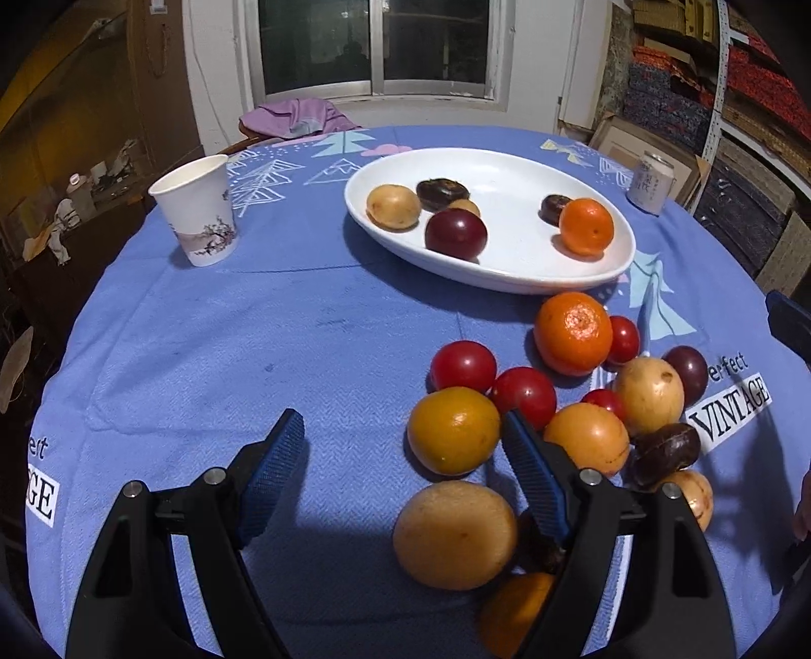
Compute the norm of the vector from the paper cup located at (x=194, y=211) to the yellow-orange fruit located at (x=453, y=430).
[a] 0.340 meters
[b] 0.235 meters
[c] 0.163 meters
[b] 0.235 meters
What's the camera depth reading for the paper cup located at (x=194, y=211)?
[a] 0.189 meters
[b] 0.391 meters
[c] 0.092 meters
[a] 0.189 meters
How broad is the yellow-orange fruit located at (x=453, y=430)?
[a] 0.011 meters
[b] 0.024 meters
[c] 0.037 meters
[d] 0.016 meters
[c] 0.037 meters
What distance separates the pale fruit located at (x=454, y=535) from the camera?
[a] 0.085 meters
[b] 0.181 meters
[a] 0.085 meters
